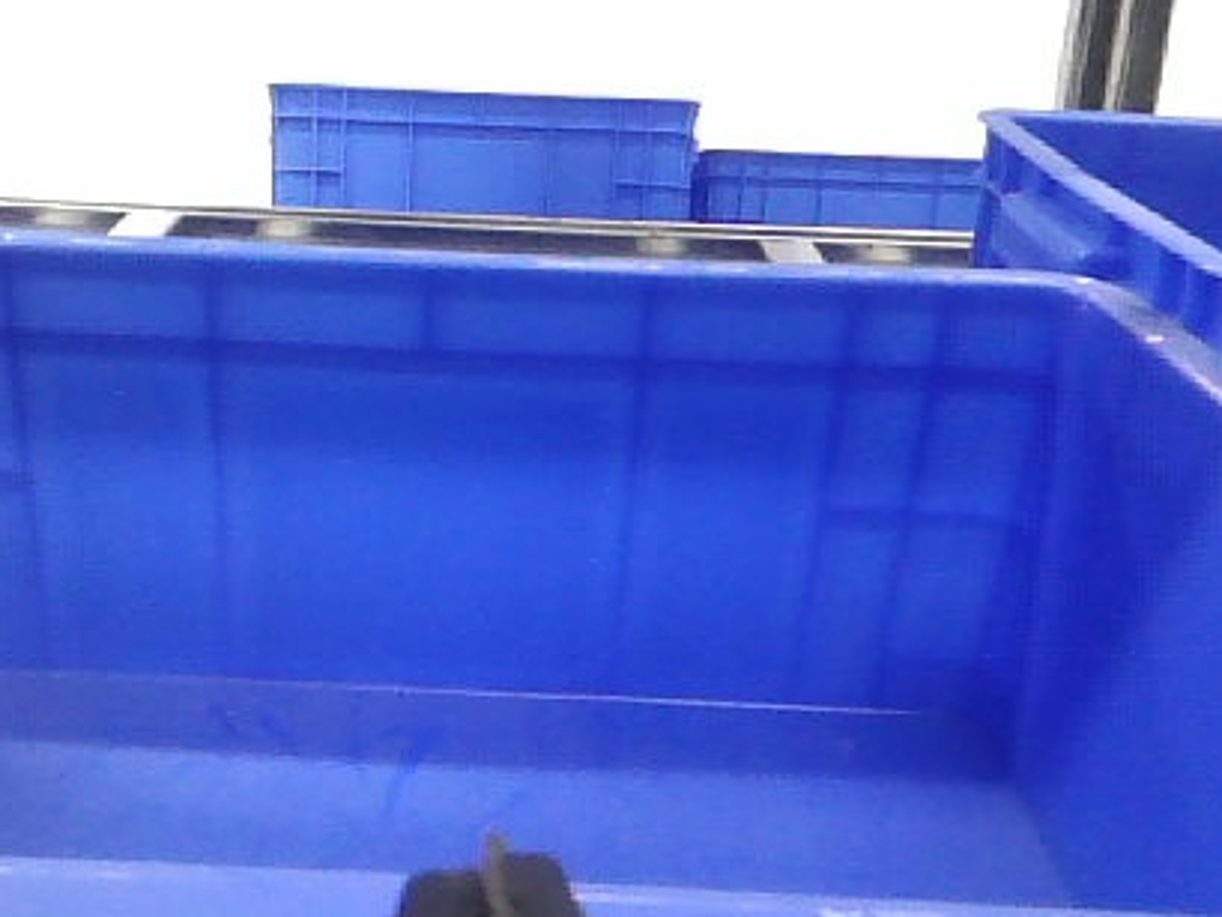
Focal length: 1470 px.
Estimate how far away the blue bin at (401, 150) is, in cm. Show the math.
Actual size ≈ 42.3 cm
Edges: (273, 144), (691, 162)
Apparent size = √((691 - 273)² + (162 - 144)²) = 418 px
Distance = focal length × actual size / apparent size = 1470 × 42.3 / 418 = 148.8 cm
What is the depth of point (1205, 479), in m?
0.38
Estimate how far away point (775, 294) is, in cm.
46.3
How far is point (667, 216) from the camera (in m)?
1.49
